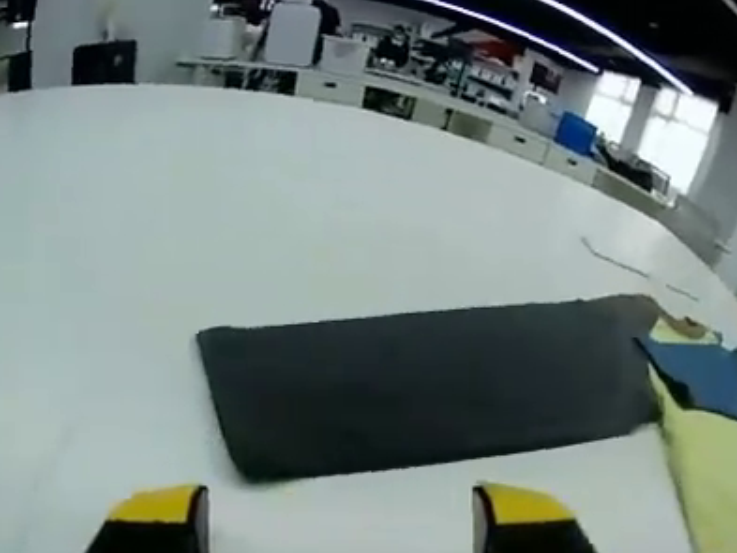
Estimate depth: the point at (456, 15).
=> 521.1 cm
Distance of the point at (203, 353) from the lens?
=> 18.0 cm
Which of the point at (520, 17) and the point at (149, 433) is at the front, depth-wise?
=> the point at (149, 433)
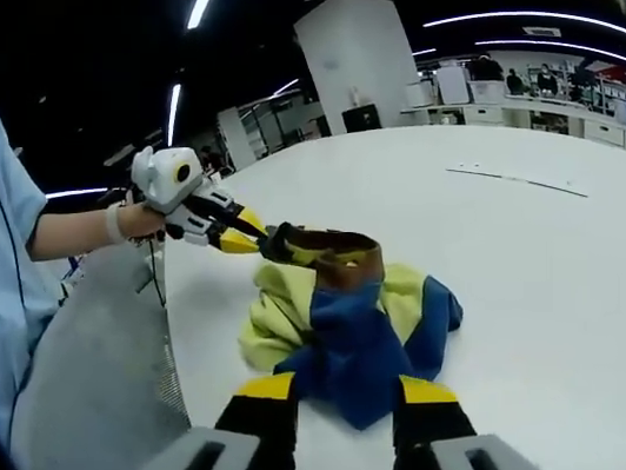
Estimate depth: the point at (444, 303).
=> 14.9 cm
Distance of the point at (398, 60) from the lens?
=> 237.6 cm
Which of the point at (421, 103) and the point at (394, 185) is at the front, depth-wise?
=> the point at (394, 185)
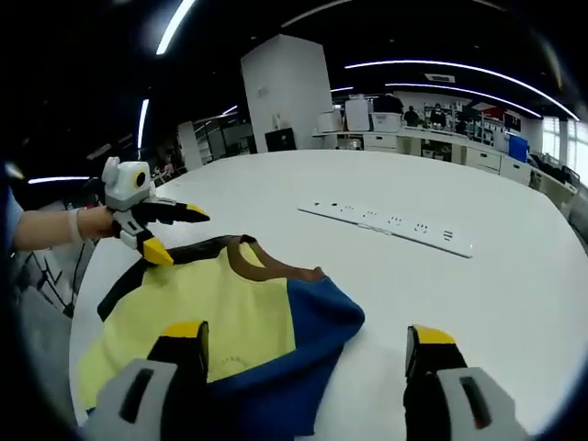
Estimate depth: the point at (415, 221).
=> 26.4 cm
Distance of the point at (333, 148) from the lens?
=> 260.7 cm
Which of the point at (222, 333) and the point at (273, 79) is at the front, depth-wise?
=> the point at (222, 333)
